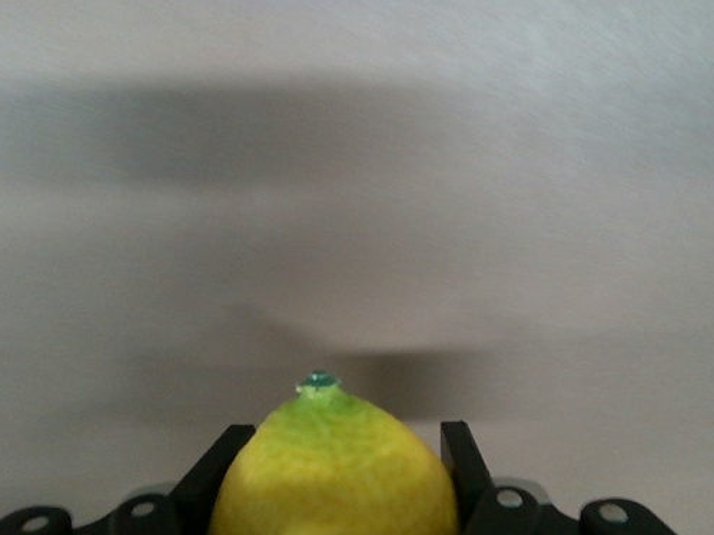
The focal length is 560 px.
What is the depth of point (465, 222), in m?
0.180
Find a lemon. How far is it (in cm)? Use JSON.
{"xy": [334, 495], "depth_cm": 10.9}
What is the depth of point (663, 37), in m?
0.164
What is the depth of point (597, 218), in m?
0.180
